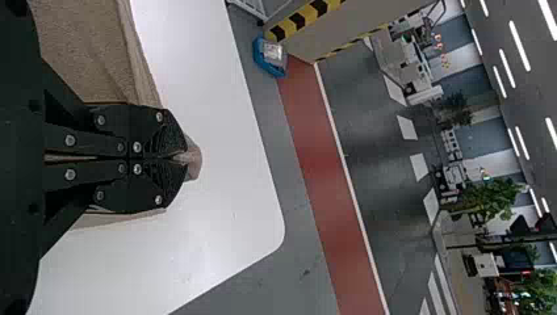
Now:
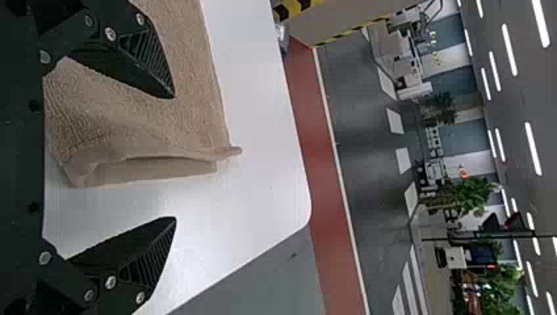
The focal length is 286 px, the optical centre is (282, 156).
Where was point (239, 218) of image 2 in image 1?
[198, 247]
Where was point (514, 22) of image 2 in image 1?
[520, 18]
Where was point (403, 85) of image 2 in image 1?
[413, 91]
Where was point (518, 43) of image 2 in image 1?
[527, 39]
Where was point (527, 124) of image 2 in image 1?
[548, 119]
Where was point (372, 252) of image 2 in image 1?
[392, 264]
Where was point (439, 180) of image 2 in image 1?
[459, 184]
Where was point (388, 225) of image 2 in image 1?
[407, 234]
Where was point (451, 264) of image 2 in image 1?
[482, 272]
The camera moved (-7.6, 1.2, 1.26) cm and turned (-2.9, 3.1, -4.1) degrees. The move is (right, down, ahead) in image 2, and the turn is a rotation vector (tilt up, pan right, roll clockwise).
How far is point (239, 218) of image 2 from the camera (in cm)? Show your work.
Match in image 1: (198, 247)
Lens distortion: small
With the camera's turn undone = (198, 247) rotated by (2.9, -3.1, 4.1) degrees = (176, 226)
Shift in x = 176 − 239 = -63 px
Pixels from centre = 176 − 282 = -106 px
Depth = (focal length × move right − pixels from centre × move ahead) ÷ shift = (286 × (-7.6) − (-106) × 1.26) ÷ (-63) = (-2173.6 − (-133.56)) ÷ (-63) = -2040.04 ÷ (-63) = 32.4 cm
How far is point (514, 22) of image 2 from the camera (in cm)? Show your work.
Match in image 1: (520, 18)
Lens distortion: small
With the camera's turn undone = (520, 18) rotated by (2.9, -3.1, 4.1) degrees = (510, 23)
Shift in x = 510 − 514 = -4 px, too small to triangulate
Estimated depth ≈ 607.9 cm
